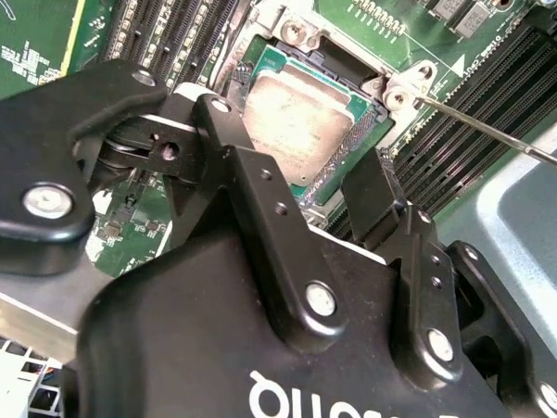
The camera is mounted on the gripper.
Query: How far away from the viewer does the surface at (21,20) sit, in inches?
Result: The camera is 4.8 inches from the surface at (21,20).
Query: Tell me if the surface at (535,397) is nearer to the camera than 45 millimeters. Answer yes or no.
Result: No
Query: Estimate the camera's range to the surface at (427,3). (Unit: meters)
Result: 0.117 meters, roughly.
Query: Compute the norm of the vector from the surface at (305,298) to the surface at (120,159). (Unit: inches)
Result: approx 2.8 inches
